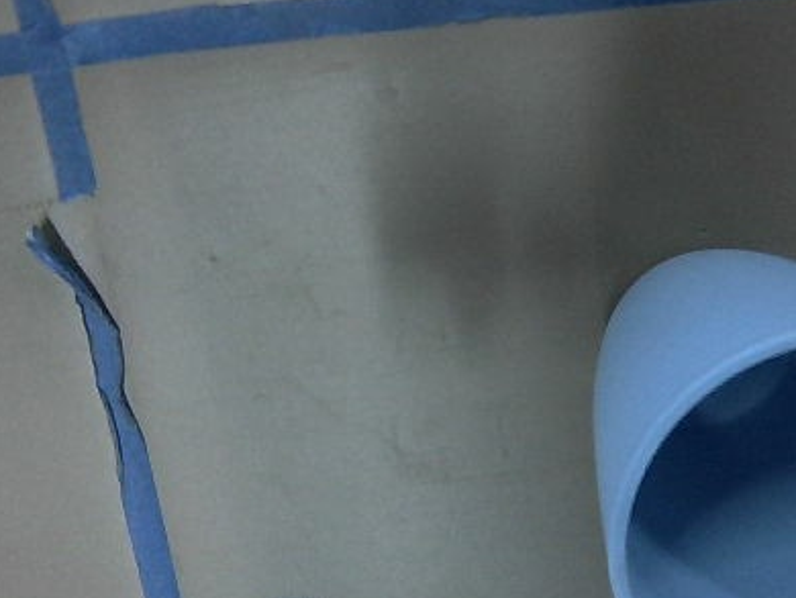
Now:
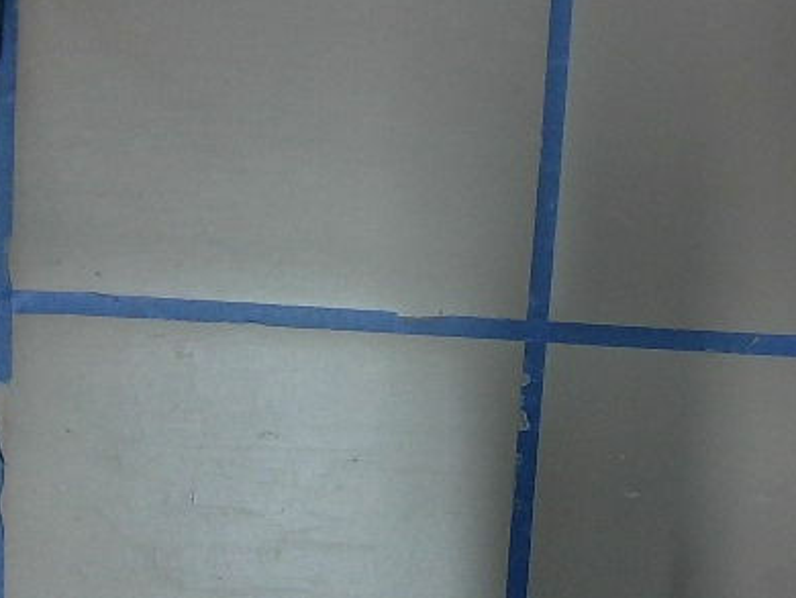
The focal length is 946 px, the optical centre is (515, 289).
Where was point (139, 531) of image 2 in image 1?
[364, 404]
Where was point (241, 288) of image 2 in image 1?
out of view
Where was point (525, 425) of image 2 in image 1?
out of view
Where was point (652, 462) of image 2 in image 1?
out of view
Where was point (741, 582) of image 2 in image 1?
out of view
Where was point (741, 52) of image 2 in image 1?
out of view
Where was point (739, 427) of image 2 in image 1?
out of view
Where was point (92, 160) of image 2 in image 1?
out of view
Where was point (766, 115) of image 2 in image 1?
out of view
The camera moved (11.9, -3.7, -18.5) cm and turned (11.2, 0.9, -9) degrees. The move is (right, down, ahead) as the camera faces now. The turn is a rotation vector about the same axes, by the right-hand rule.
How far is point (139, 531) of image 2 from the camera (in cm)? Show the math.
Match in image 1: (364, 404)
Lens distortion: small
Without the rotation = (364, 404) rotated by (-11.2, -0.9, 9) degrees = (310, 571)
Shift in x = 310 - 139 = 171 px
Pixels from centre = 310 - 515 = -205 px
Depth = (focal length × move right - pixels from centre × move ahead) / shift = (946 × 11.9 - (-205) × (-18.5)) / 171 = (11257.4 - 3792.5) / 171 = 7464.9 / 171 = 43.7 cm
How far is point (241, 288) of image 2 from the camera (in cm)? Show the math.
Match in image 1: out of view, so can't triangulate
Depth ≈ 43.1 cm
